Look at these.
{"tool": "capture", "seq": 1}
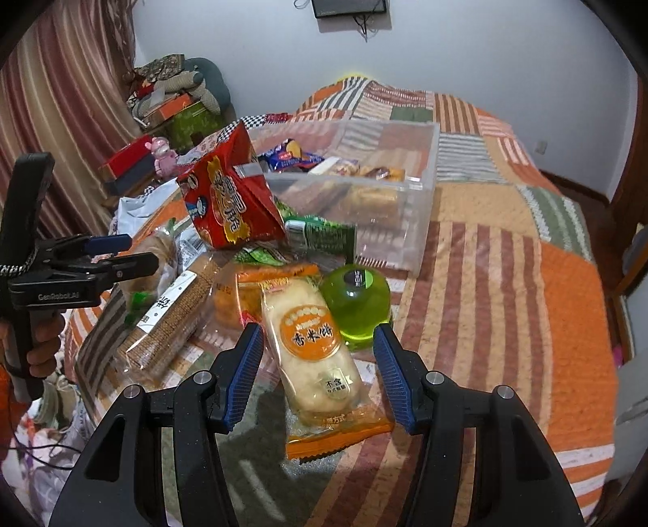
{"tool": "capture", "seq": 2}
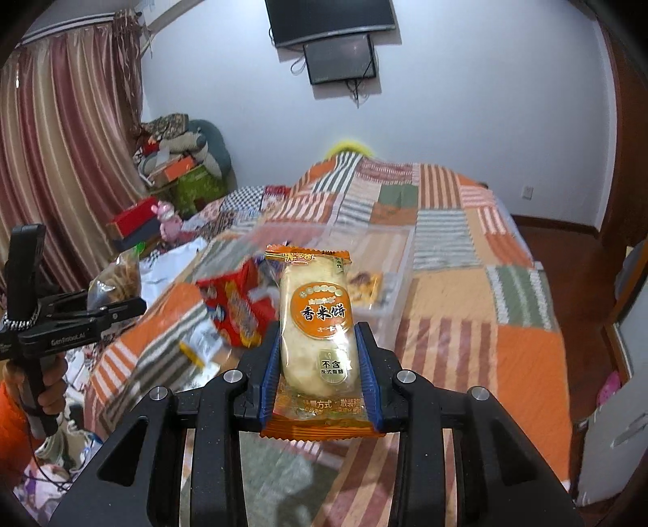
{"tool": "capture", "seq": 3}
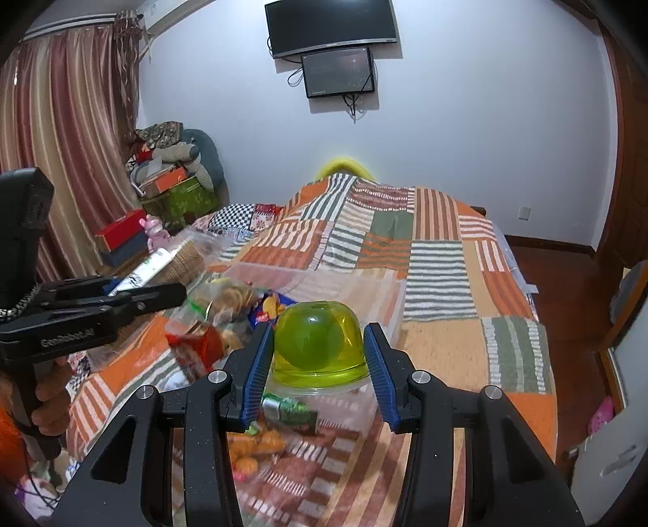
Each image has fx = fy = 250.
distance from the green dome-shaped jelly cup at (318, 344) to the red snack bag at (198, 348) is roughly 13.3 cm
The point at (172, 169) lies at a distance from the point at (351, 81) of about 128.1 cm.
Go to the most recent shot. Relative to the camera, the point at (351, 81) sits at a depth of 107.6 cm.
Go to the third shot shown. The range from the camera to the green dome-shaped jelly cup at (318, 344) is 10.1 cm.
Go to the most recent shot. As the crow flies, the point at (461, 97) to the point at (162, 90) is 218.7 cm.
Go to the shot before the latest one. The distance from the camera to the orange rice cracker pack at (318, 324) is 10.4 cm.
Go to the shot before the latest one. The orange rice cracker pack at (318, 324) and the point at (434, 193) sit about 63.9 cm from each other.
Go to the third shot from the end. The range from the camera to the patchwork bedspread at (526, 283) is 15.2 cm.
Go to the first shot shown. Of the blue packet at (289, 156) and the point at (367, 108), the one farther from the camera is the point at (367, 108).
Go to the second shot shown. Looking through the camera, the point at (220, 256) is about 46.5 cm away.
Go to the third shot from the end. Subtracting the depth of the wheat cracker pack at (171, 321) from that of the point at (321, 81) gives 108.6 cm.
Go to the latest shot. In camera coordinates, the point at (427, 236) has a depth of 56.4 cm.
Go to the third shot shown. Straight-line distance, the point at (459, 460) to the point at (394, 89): 155.1 cm.
